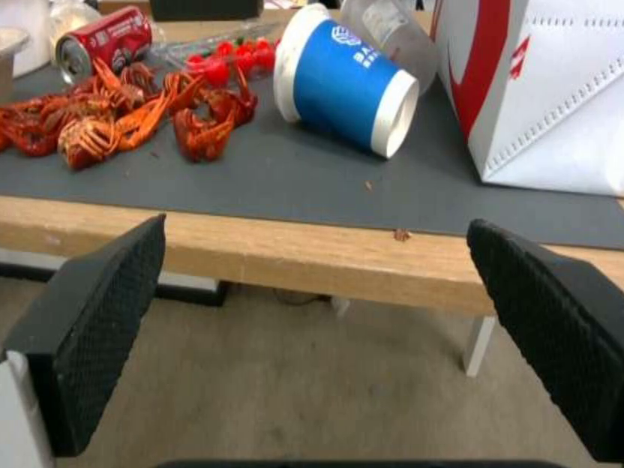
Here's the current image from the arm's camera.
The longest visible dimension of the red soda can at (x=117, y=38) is 0.141 metres.
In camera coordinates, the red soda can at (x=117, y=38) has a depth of 0.503 metres.
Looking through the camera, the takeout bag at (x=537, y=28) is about 0.244 metres away.
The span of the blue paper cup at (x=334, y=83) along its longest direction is 0.132 metres.
